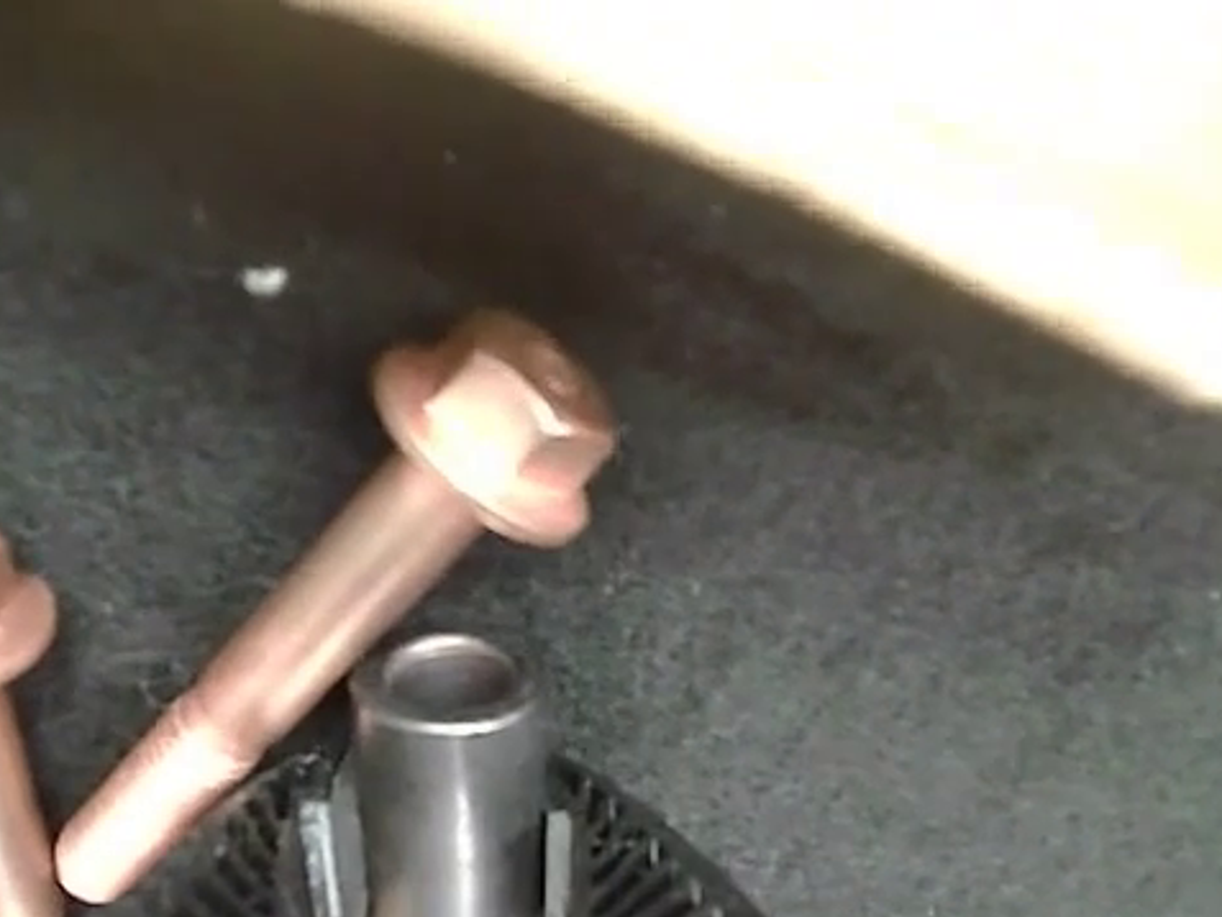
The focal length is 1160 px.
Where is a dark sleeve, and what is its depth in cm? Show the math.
Pixel: (447, 826)
Opposite edges: (365, 824), (541, 824)
Size in the image = 541 - 365 = 176 px
Actual size ≈ 1.8 cm
Distance from the camera = focal length · actual size / size in the image = 1160 · 1.8 / 176 = 11.9 cm
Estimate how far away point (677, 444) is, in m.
0.12
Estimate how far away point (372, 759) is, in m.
0.11
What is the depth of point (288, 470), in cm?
11.9
